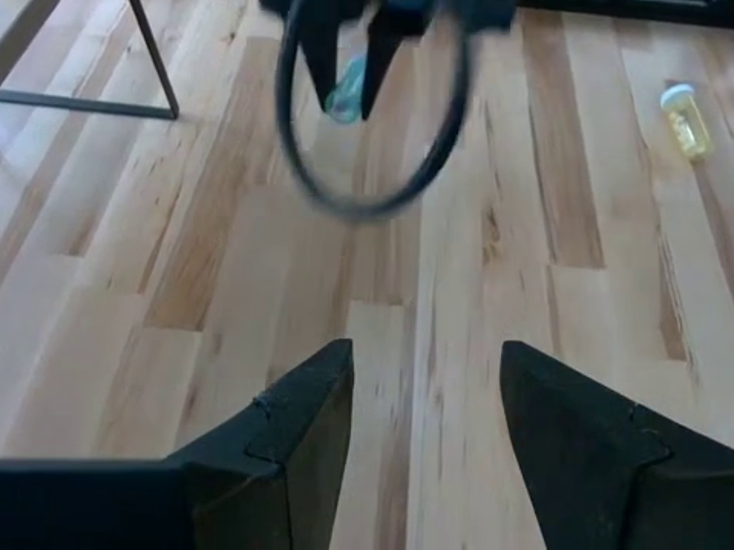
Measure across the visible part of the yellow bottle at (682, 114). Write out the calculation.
True size ≈ 6.6 cm
Edges: (672, 85), (697, 157)
Size in the image = sqrt((697 - 672)^2 + (157 - 85)^2) = 76 px
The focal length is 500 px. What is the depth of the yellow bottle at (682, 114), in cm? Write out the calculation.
Depth = focal length * true size / size in the image = 500 * 6.6 / 76 = 43.4 cm
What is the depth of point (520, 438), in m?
0.094
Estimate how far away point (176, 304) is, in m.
0.312
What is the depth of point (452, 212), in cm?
36.2
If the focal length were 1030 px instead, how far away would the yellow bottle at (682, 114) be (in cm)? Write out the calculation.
Depth = focal length * true size / size in the image = 1030 * 6.6 / 76 = 89.4 cm
